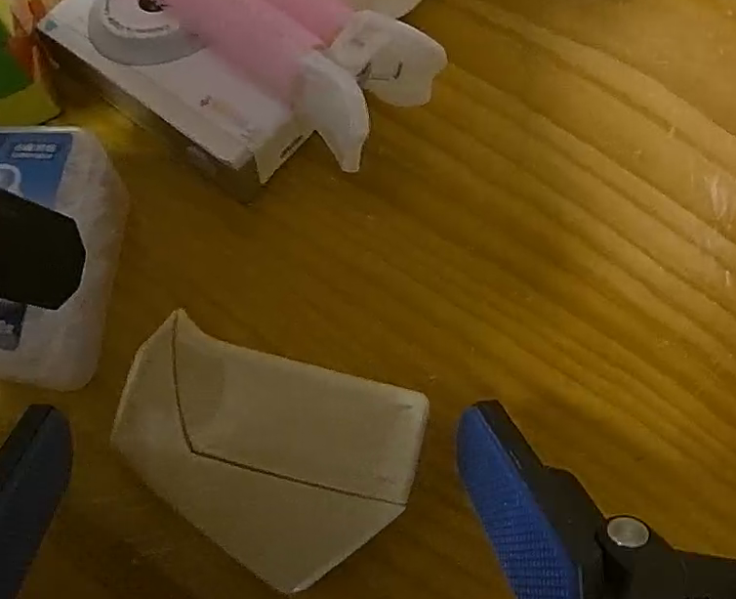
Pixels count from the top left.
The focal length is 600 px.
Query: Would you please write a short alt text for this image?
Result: A gripper reaches over a wooden table holding a few household items.
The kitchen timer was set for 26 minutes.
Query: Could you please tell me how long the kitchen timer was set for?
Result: The kitchen timer was set for 26 minutes.
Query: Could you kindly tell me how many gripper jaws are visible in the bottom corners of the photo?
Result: There are two gripper jaws in the bottom corners.
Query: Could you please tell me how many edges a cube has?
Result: A cube has twelve edges.
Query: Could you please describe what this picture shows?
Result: A pale, angular object with a dark seam lies on a wooden surface between two gripper jaws, with a clear container bearing a blue label, a white box and a pink item with white ends nearby.
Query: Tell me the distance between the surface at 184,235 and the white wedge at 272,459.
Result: 6.9 centimetres
